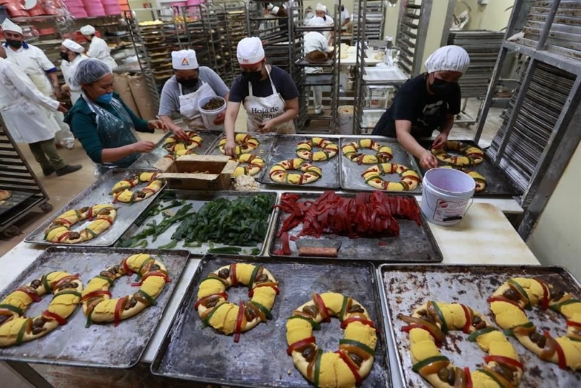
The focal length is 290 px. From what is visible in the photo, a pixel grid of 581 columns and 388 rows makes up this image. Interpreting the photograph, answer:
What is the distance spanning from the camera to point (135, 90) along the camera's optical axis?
6867 millimetres

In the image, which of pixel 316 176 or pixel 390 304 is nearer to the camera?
pixel 390 304

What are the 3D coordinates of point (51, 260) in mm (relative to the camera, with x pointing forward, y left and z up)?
(1796, 1479, -413)

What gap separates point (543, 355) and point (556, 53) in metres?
1.83

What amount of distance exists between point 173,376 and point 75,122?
2.27 meters

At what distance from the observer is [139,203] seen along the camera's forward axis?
225 centimetres

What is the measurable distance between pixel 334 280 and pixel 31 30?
8.09 m

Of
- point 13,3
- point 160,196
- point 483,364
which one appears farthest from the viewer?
point 13,3

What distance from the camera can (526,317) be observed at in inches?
53.1

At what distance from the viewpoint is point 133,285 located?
1.63 metres

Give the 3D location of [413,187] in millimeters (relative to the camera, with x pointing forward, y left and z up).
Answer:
(2223, -937, 49)

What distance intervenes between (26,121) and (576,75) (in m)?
6.58

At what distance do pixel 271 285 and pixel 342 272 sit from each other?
1.33ft

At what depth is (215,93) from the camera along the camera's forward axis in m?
3.56

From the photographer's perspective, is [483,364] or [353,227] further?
[353,227]

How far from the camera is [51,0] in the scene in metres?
5.98

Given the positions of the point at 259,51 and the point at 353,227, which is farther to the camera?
the point at 259,51

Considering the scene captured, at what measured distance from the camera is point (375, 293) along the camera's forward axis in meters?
1.49

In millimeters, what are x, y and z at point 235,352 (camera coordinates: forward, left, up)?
(1316, 248, -717)

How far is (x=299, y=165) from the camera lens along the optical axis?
2.56 meters

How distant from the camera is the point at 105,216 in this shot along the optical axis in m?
2.10

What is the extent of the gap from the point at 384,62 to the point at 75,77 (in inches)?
208

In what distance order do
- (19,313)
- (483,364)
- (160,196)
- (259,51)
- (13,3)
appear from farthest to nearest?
(13,3), (259,51), (160,196), (19,313), (483,364)
